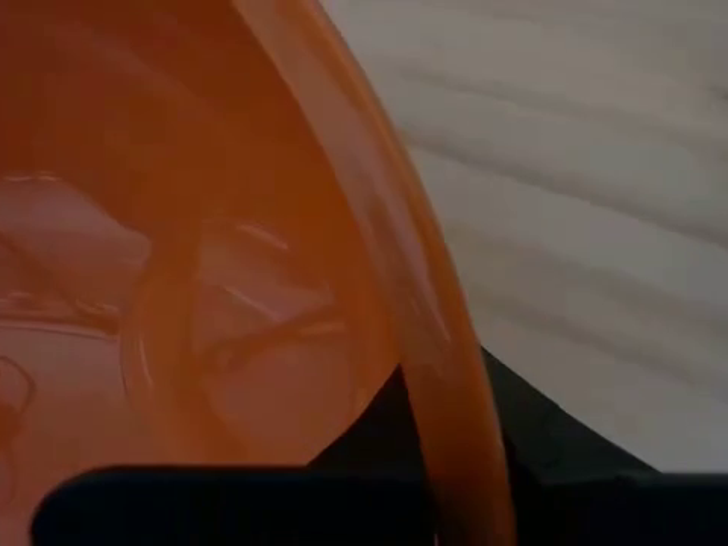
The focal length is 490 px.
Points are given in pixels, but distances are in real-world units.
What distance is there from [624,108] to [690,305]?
8.1 centimetres

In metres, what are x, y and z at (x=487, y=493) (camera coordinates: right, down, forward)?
(0.016, 0.029, 0.062)

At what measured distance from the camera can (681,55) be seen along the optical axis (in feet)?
0.594

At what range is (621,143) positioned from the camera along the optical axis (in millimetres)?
186

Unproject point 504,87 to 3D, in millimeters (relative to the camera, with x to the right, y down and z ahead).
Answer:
(59, -78, 203)

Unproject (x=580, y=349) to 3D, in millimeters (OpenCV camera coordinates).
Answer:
(84, 30, 184)

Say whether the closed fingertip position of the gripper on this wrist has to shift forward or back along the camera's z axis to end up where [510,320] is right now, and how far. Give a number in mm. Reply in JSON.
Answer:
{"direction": "forward", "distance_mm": 86}

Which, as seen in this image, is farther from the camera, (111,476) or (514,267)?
(514,267)

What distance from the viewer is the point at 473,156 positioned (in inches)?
8.05

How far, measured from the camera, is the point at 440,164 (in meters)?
0.209

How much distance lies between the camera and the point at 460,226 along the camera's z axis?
8.02 inches

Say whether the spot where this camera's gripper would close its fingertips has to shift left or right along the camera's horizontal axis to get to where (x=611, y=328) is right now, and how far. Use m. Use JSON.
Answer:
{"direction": "right", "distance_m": 0.077}

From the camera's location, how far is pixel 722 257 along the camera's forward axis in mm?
171

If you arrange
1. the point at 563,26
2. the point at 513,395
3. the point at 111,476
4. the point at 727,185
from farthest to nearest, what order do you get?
the point at 563,26 → the point at 727,185 → the point at 513,395 → the point at 111,476

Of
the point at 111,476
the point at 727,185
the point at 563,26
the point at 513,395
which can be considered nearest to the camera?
the point at 111,476

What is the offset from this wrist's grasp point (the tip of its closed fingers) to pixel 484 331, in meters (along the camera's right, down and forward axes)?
(0.031, 0.005, 0.089)

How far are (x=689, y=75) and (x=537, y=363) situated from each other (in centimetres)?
12.6

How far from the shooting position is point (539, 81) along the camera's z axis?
198 millimetres

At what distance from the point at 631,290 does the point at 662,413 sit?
47 mm

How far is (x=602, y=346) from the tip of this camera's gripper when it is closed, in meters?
0.104

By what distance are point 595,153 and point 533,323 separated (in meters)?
0.072

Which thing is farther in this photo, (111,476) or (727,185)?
(727,185)

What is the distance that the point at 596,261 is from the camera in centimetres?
18.5

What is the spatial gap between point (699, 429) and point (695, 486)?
0.174 m

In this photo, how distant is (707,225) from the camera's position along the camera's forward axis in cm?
17.3

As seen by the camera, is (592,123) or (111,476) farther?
(592,123)

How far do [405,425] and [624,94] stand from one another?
180mm
